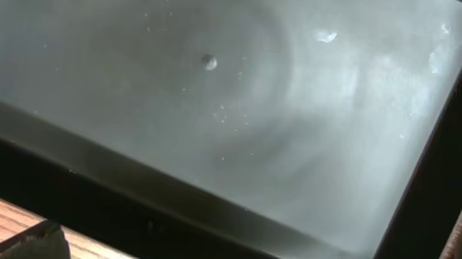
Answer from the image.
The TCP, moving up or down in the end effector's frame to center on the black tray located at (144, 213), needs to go 8.0 cm down.
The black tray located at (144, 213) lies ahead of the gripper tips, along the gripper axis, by 10.1 cm.
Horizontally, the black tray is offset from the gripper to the left.
